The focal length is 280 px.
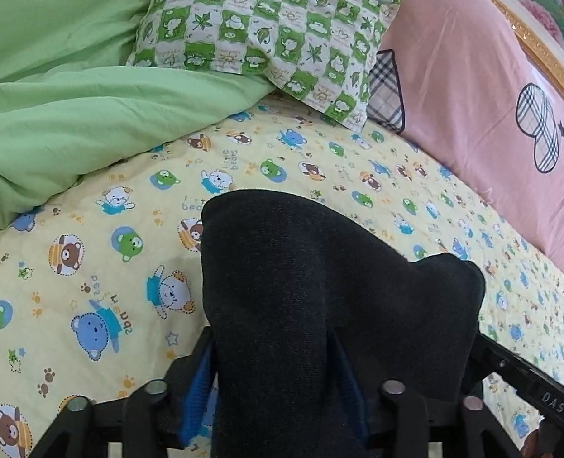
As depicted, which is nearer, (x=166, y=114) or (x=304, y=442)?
(x=304, y=442)

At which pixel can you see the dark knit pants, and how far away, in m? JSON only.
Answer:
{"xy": [293, 320], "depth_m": 0.104}

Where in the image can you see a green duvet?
(17, 106)

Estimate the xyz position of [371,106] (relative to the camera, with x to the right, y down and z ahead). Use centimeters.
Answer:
(15.4, -21.5, 43.2)

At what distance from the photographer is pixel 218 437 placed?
3.38 inches

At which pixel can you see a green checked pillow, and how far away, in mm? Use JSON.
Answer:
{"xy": [266, 34], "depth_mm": 289}

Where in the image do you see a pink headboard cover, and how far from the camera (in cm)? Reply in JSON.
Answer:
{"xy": [485, 106], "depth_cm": 38.6}

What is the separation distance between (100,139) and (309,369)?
0.237 metres

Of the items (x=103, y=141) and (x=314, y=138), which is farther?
(x=314, y=138)

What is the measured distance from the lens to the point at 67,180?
0.183 metres

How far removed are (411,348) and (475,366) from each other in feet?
0.423

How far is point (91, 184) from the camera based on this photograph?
8.03 inches

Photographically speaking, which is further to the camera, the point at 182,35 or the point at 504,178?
the point at 504,178

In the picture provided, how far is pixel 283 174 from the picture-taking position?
299 mm

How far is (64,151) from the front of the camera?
0.169 m

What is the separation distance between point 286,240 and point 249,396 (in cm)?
6.7

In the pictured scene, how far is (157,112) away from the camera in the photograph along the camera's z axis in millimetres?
242

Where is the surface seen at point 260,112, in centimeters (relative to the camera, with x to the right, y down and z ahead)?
(-2.9, -17.1, 38.0)

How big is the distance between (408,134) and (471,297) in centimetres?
36.6

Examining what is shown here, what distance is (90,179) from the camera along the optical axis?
0.207 m

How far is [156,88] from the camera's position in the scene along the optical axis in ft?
0.783

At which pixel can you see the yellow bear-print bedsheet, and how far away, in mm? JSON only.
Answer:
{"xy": [67, 302], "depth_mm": 136}
